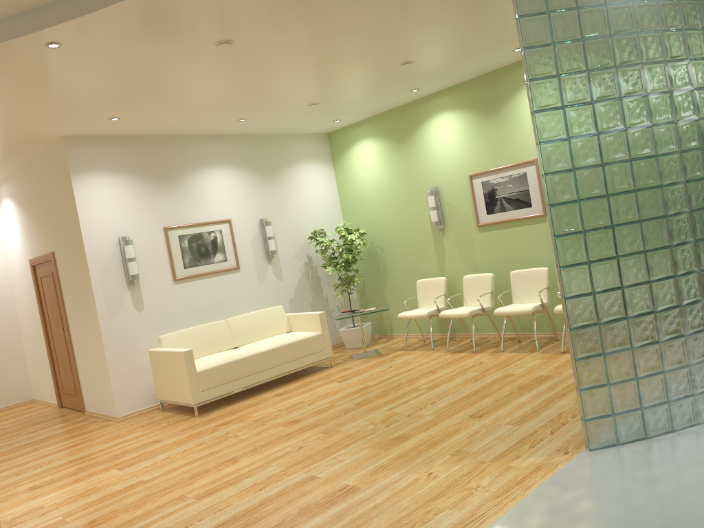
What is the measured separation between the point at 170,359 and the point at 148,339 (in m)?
0.75

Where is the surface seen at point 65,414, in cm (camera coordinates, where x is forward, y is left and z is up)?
(800, 376, -198)

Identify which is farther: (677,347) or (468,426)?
(468,426)

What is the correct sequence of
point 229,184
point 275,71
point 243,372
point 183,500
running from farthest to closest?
point 229,184, point 243,372, point 275,71, point 183,500

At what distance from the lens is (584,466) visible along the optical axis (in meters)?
3.72

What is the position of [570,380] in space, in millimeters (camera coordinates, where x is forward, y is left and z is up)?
(5543, -1991, -1059)

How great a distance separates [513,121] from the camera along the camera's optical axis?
7.41 metres

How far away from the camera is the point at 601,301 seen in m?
3.90

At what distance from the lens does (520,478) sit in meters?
3.71

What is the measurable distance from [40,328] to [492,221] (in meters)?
6.43

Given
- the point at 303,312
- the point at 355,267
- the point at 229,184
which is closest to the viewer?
the point at 229,184

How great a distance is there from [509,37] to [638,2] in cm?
236

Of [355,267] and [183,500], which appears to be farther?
[355,267]

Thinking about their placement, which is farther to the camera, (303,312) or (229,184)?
(303,312)

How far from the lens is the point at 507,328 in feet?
26.0

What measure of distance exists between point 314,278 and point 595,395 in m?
5.83

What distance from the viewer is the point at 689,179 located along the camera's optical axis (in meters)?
4.04

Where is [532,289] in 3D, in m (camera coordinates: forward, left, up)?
(7.35, -2.18, -0.30)

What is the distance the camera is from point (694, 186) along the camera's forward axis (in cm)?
406

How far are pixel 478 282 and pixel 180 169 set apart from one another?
4134 millimetres

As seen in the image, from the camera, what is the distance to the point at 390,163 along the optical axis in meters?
8.92

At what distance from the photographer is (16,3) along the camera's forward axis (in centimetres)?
395

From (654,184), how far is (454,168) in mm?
4292
